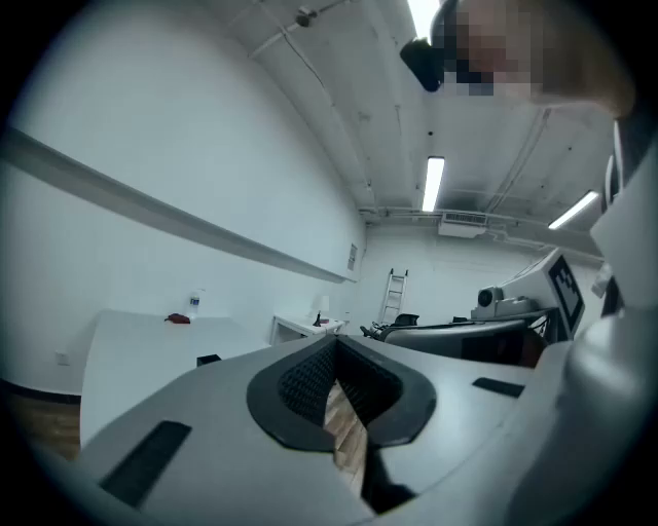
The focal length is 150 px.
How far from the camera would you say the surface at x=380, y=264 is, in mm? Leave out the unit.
3756

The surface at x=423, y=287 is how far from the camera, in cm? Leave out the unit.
320.4

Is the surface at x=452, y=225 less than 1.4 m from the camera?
No.

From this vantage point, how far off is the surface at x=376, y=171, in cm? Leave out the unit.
235.3

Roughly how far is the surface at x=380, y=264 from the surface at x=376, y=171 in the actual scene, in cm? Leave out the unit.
219.2

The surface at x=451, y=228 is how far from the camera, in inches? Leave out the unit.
109.4

